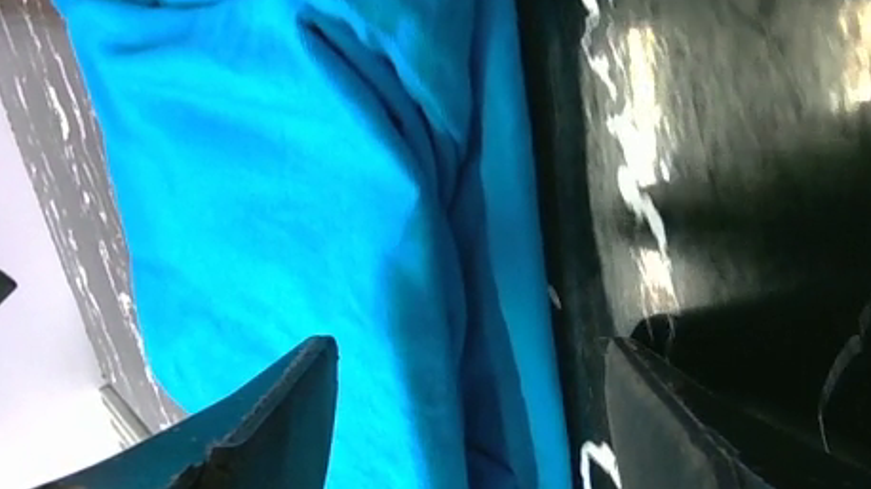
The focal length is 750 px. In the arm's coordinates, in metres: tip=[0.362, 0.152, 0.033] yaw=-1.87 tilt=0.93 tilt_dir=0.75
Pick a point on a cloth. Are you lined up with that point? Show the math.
Cloth: at (288, 8)
Where the gripper would land if lowered straight down: (531, 321)
Offset right in the picture ≈ -0.047 m
Offset up in the picture ≈ 0.062 m
Picture right, in the arm's axes = (cos(yaw), sin(yaw)) = (cos(-1.87), sin(-1.87)) = (-0.295, -0.956)
Picture up, in the arm's axes = (-sin(yaw), cos(yaw)) = (0.956, -0.295)
Move = offset right × picture right + offset up × picture up = -0.047 × (-0.295, -0.956) + 0.062 × (0.956, -0.295) = (0.073, 0.027) m
Target = tip + move = (0.362, 0.152) + (0.073, 0.027) = (0.435, 0.179) m
Length of the move = √(0.073² + 0.027²) = 0.078 m
Lined up (within 0.02 m)? 0.078 ≥ 0.02, so no
